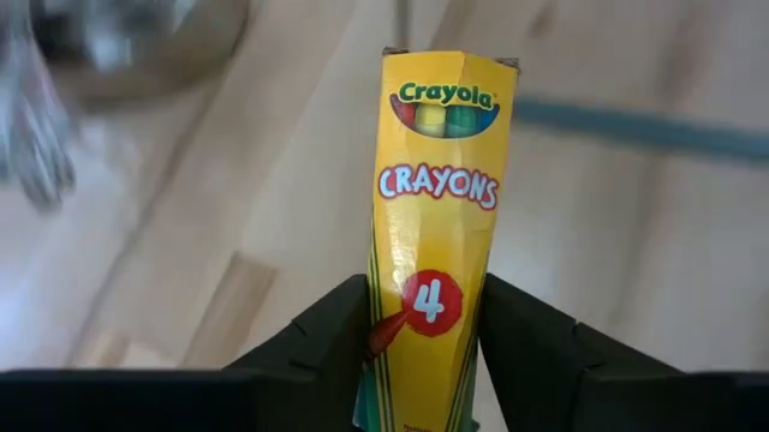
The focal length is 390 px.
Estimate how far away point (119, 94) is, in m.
0.185
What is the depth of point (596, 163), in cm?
17.9
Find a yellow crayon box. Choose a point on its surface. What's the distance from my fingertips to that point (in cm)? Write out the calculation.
Where the fingertips would meet: at (423, 287), depth ≈ 11.0 cm
Yellow crayon box: at (437, 228), depth ≈ 8.8 cm
Forward = object depth - fingertip depth = 8.8 - 11.0 = -2.2 cm
Right of the fingertips ≈ 0.1 cm
Down from the fingertips ≈ -1.7 cm
Straight-line distance = sqrt(forward^2 + right^2 + down^2) = sqrt((-2.2)^2 + 0.1^2 + (-1.7)^2) = 2.8 cm
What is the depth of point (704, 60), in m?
0.189
